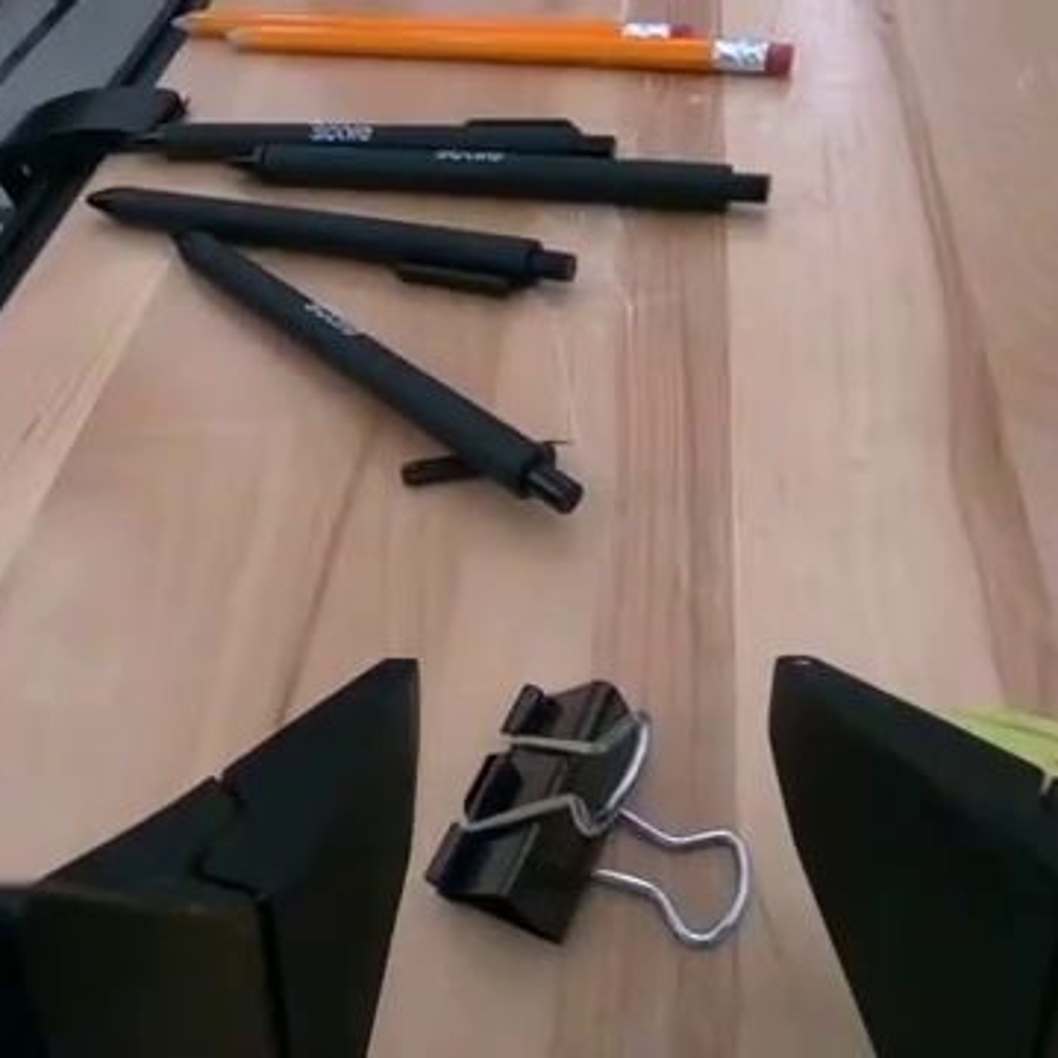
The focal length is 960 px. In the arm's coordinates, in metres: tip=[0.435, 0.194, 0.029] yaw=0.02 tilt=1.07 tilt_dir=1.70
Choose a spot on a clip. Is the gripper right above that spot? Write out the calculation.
Clip: at (556, 818)
Where the gripper would land: (616, 792)
Error right in the picture ≈ -0.008 m
Error up in the picture ≈ -0.004 m
Picture right, in the arm's axes = (cos(yaw), sin(yaw)) = (cos(0.02), sin(0.02)) = (1.000, 0.020)
Picture up, in the arm's axes = (-sin(yaw), cos(yaw)) = (-0.020, 1.000)
Move = error right * picture right + error up * picture up = -0.008 * (1.000, 0.020) + (-0.004) * (-0.020, 1.000) = (-0.008, -0.004) m
New position = tip + move = (0.435, 0.194) + (-0.008, -0.004) = (0.427, 0.190) m
Distance to move = sqrt((-0.008)^2 + (-0.004)^2) = 0.009 m
Lined up (within 0.02 m)? 0.009 < 0.02, so yes
